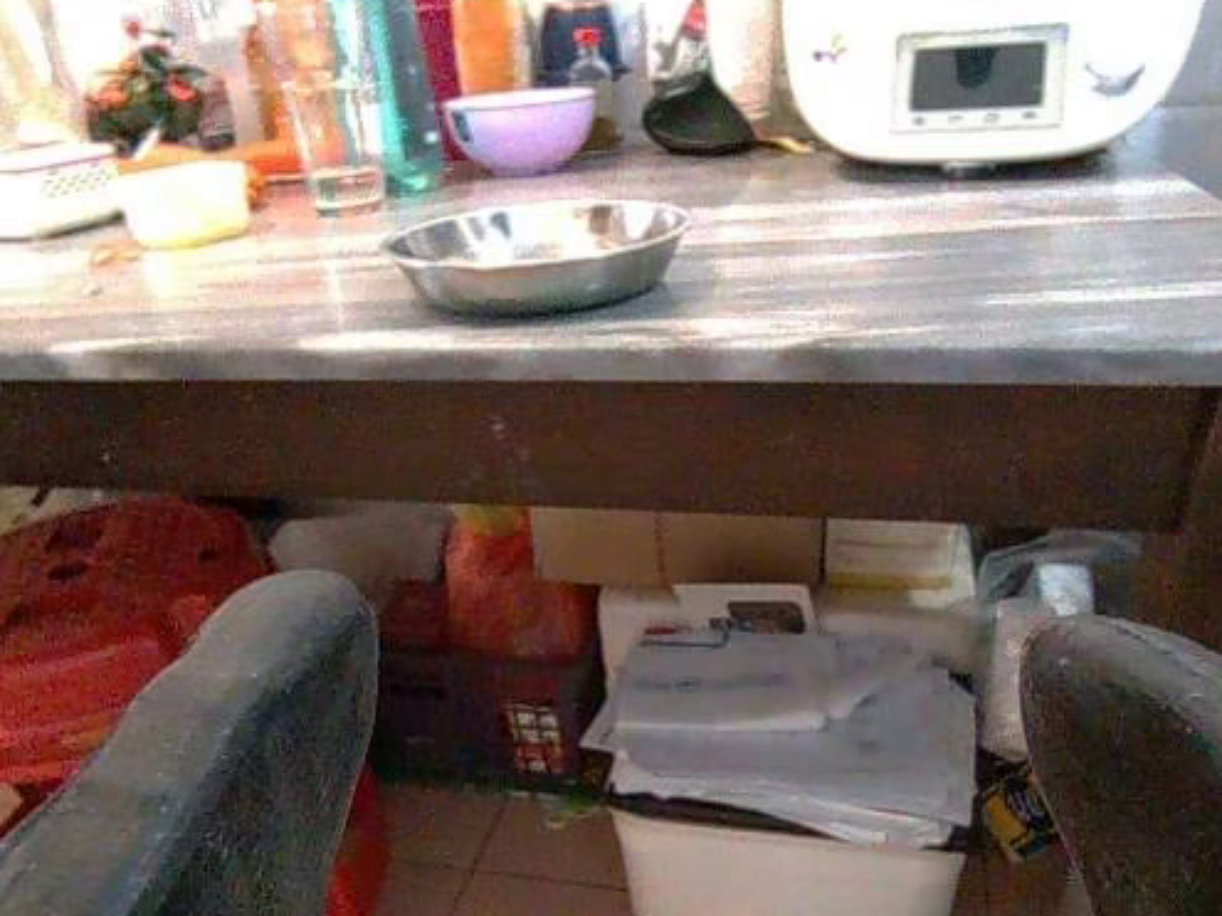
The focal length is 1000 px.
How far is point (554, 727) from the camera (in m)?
1.192
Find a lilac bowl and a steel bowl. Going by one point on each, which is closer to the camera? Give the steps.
Lilac bowl: pixel (519, 132), depth ≈ 87.5 cm
Steel bowl: pixel (551, 267), depth ≈ 45.4 cm
Depths: 45.4 < 87.5
Answer: steel bowl
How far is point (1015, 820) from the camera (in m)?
1.026
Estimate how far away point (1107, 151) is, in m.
0.796
